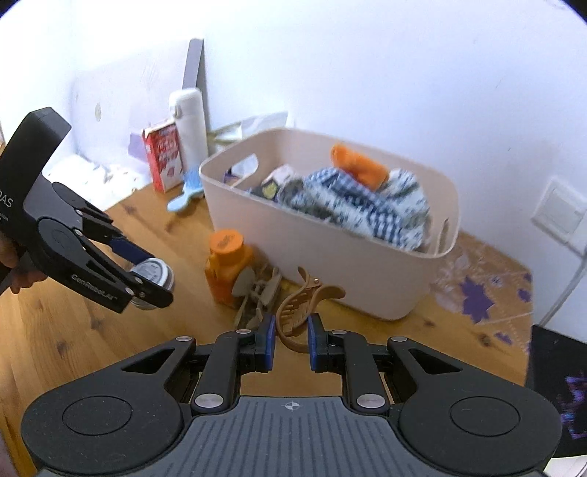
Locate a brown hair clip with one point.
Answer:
[299,306]

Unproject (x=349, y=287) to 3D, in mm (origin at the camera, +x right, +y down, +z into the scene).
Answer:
(56, 35, 262)

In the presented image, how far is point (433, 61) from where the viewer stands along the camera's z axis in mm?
287

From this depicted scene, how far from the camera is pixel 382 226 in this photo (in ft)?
0.675

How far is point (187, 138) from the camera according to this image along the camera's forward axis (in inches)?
17.26

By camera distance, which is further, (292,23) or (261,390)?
(292,23)

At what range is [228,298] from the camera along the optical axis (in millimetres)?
276

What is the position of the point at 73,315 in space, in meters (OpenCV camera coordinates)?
(-0.288, 0.084, 0.263)

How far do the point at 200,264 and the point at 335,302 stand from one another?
17.7cm

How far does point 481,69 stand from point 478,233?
0.274 metres

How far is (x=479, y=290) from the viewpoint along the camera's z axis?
311mm

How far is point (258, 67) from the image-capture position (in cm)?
47.1

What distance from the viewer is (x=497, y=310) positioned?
0.935 feet

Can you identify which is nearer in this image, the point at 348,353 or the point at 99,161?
the point at 348,353

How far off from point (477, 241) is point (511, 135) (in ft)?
0.629

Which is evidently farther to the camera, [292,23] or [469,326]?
[292,23]

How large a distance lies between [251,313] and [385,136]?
359 millimetres

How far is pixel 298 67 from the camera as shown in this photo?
42.5 cm
